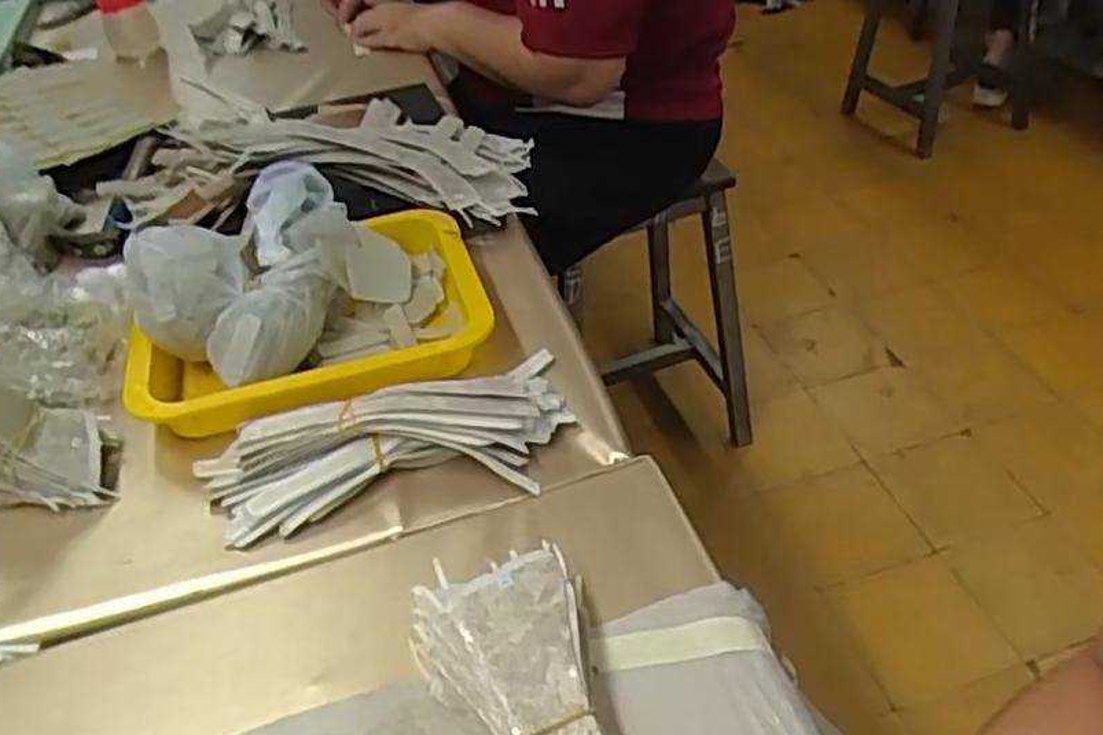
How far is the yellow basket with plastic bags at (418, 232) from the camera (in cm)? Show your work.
Endpoints: (121, 396), (492, 301)
Physical size ≈ 28.8 cm
Size in the image = sqrt((492 - 121)^2 + (396 - 301)^2) = 383 px
Focal length ≈ 920 px
Depth = focal length * physical size / size in the image = 920 * 28.8 / 383 = 69.2 cm
